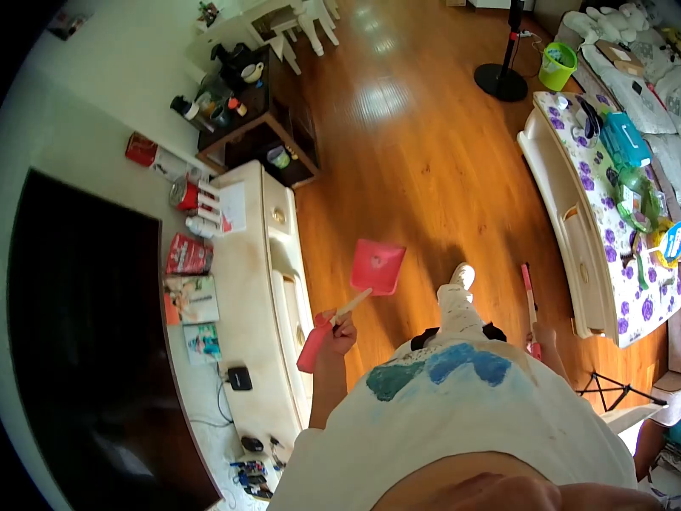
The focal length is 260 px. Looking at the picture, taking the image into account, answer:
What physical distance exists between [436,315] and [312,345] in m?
0.930

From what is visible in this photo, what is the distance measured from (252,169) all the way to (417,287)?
0.966 metres

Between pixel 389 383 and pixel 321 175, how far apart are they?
1439 mm

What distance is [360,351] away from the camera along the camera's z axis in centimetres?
127.1

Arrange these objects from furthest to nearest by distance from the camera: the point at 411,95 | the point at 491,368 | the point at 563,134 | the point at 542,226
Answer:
1. the point at 411,95
2. the point at 542,226
3. the point at 563,134
4. the point at 491,368

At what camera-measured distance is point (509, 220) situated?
1175mm

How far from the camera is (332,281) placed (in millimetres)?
1397

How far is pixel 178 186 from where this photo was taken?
983 millimetres

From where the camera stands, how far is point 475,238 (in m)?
1.210

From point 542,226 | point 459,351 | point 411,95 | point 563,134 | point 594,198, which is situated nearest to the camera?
point 459,351

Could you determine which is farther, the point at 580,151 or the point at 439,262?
the point at 439,262

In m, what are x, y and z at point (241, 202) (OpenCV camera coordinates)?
(-0.434, -0.228, 1.071)

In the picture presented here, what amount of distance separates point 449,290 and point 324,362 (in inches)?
30.83

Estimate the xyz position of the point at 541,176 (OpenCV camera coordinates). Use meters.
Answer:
(1.044, -0.437, 1.038)

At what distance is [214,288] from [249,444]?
702 mm

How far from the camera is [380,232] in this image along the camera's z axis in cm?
138.0

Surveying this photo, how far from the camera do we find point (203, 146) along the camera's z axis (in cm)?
101.8

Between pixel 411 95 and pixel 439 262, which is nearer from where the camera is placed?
pixel 439 262

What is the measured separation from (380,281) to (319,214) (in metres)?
0.583

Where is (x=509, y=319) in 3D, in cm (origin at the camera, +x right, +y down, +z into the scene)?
(82.6, 31.5, 106.8)

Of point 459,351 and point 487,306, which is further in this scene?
point 487,306

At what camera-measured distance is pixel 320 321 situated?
452 millimetres

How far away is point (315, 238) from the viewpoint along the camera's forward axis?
148.0cm
